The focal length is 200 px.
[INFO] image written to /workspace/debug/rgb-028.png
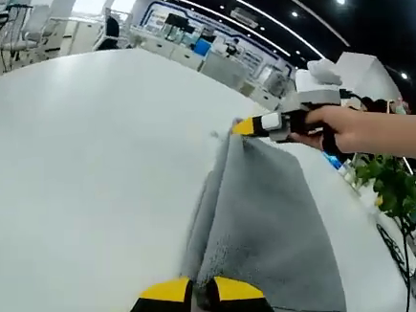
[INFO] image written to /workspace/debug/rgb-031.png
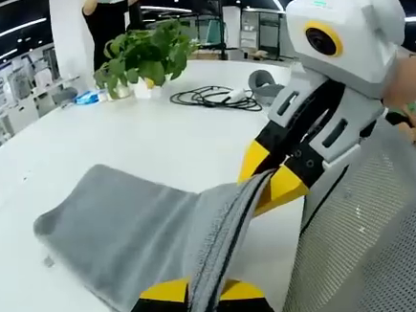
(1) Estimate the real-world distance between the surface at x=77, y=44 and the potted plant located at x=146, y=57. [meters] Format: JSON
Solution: {"value_m": 3.009}
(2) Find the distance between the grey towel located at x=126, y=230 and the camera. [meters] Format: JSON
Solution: {"value_m": 0.236}
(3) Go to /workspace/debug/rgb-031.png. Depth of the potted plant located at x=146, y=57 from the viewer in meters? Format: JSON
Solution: {"value_m": 0.610}
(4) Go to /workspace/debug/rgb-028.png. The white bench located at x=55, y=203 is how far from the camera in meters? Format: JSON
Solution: {"value_m": 0.120}
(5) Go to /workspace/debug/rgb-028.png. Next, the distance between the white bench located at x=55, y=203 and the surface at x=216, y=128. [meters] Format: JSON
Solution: {"value_m": 0.327}
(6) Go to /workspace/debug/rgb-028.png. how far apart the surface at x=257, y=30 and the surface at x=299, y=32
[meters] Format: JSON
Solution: {"value_m": 1.239}
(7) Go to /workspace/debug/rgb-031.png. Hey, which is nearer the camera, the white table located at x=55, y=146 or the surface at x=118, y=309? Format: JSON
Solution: {"value": "surface at x=118, y=309"}
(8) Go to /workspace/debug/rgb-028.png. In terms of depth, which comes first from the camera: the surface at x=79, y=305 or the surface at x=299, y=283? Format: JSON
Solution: {"value": "surface at x=79, y=305"}
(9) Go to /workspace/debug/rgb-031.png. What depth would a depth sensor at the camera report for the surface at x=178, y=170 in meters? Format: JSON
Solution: {"value_m": 0.358}
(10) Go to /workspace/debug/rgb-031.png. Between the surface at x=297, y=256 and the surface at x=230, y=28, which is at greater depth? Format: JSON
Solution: {"value": "surface at x=230, y=28"}
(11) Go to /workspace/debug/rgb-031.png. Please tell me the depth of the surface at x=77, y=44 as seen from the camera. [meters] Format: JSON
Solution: {"value_m": 2.395}
